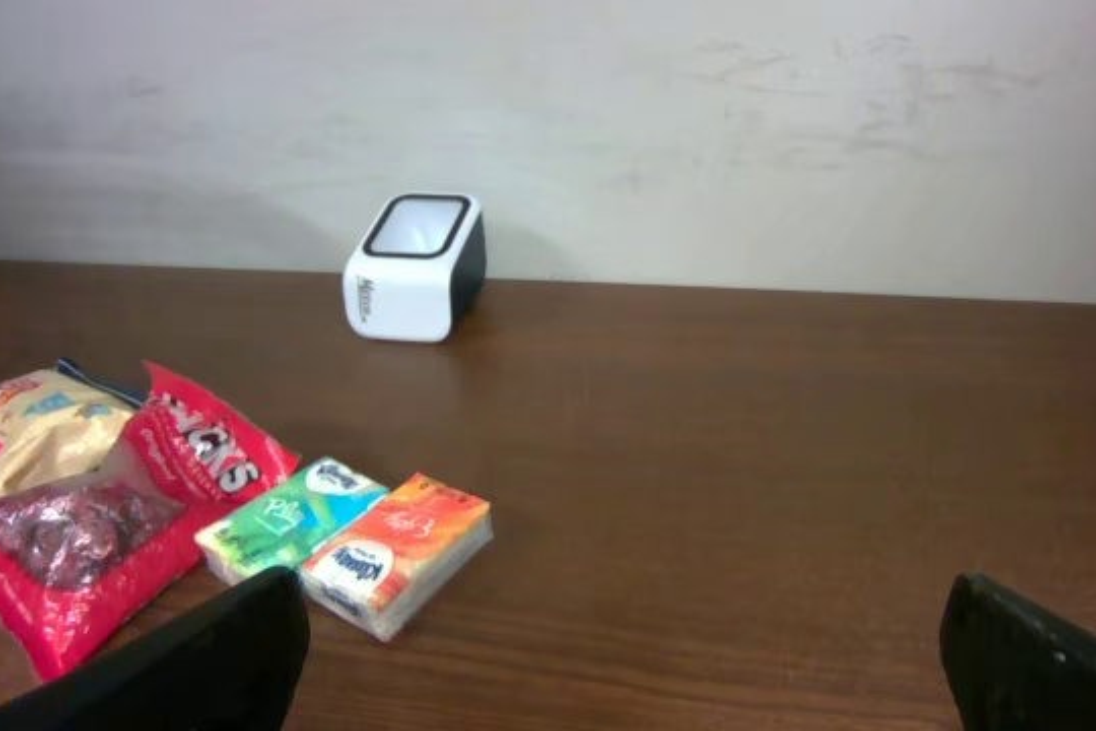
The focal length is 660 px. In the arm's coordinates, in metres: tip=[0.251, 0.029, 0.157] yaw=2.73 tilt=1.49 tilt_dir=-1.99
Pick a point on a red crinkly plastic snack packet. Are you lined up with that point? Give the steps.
Red crinkly plastic snack packet: at (84, 539)
Spot straight below the gripper: below the picture
Gap right in the picture ≈ -0.239 m
Gap up in the picture ≈ 0.145 m
Picture right, in the arm's axes = (cos(yaw), sin(yaw)) = (cos(2.73), sin(2.73)) = (-0.916, 0.400)
Picture up, in the arm's axes = (-sin(yaw), cos(yaw)) = (-0.400, -0.916)
Move = gap right × picture right + gap up × picture up = -0.239 × (-0.916, 0.400) + 0.145 × (-0.400, -0.916) = (0.161, -0.228) m
Goal = tip + move = (0.251, 0.029) + (0.161, -0.228) = (0.412, -0.199) m
Distance to move = √(0.161² + (-0.228)²) = 0.279 m
Lined up (within 0.02 m)? 0.279 ≥ 0.02, so no
